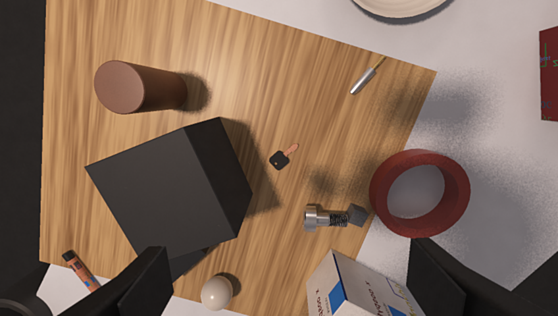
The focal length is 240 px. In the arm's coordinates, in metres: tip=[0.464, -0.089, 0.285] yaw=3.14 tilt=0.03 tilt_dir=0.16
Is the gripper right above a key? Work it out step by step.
Key: at (281, 157)
Spot straight below the gripper: (288, 154)
Offset right in the picture ≈ -0.007 m
Offset up in the picture ≈ -0.003 m
Picture right, in the arm's axes = (cos(yaw), sin(yaw)) = (cos(3.14), sin(3.14)) = (-1.000, 0.002)
Picture up, in the arm's axes = (-sin(yaw), cos(yaw)) = (-0.002, -1.000)
Move = offset right × picture right + offset up × picture up = -0.007 × (-1.000, 0.002) + (-0.003) × (-0.002, -1.000) = (0.007, 0.003) m
New position = tip + move = (0.464, -0.089) + (0.007, 0.003) = (0.471, -0.086) m
Length of the move = √(0.007² + 0.003²) = 0.008 m
Lined up (within 0.02 m)? 0.008 < 0.02, so yes
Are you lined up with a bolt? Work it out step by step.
Bolt: at (321, 219)
Spot straight below the gripper: (288, 154)
Offset right in the picture ≈ 0.035 m
Offset up in the picture ≈ -0.073 m
Picture right, in the arm's axes = (cos(yaw), sin(yaw)) = (cos(3.14), sin(3.14)) = (-1.000, 0.002)
Picture up, in the arm's axes = (-sin(yaw), cos(yaw)) = (-0.002, -1.000)
Move = offset right × picture right + offset up × picture up = 0.035 × (-1.000, 0.002) + (-0.073) × (-0.002, -1.000) = (-0.035, 0.073) m
New position = tip + move = (0.464, -0.089) + (-0.035, 0.073) = (0.429, -0.016) m
Length of the move = √((-0.035)² + 0.073²) = 0.081 m
Lined up (within 0.02 m)? 0.081 ≥ 0.02, so no
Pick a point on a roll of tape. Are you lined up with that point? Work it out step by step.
Roll of tape: at (440, 212)
Spot straight below the gripper: (288, 154)
Offset right in the picture ≈ 0.174 m
Offset up in the picture ≈ -0.073 m
Picture right, in the arm's axes = (cos(yaw), sin(yaw)) = (cos(3.14), sin(3.14)) = (-1.000, 0.002)
Picture up, in the arm's axes = (-sin(yaw), cos(yaw)) = (-0.002, -1.000)
Move = offset right × picture right + offset up × picture up = 0.174 × (-1.000, 0.002) + (-0.073) × (-0.002, -1.000) = (-0.174, 0.073) m
New position = tip + move = (0.464, -0.089) + (-0.174, 0.073) = (0.290, -0.016) m
Length of the move = √((-0.174)² + 0.073²) = 0.189 m
Lined up (within 0.02 m)? 0.189 ≥ 0.02, so no
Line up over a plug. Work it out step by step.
Plug: at (365, 77)
Spot straight below the gripper: (288, 154)
Offset right in the picture ≈ 0.082 m
Offset up in the picture ≈ 0.081 m
Picture right, in the arm's axes = (cos(yaw), sin(yaw)) = (cos(3.14), sin(3.14)) = (-1.000, 0.002)
Picture up, in the arm's axes = (-sin(yaw), cos(yaw)) = (-0.002, -1.000)
Move = offset right × picture right + offset up × picture up = 0.082 × (-1.000, 0.002) + 0.081 × (-0.002, -1.000) = (-0.082, -0.081) m
New position = tip + move = (0.464, -0.089) + (-0.082, -0.081) = (0.382, -0.170) m
Length of the move = √((-0.082)² + (-0.081)²) = 0.115 m
Lined up before the move (within 0.02 m)? 0.115 ≥ 0.02, so no
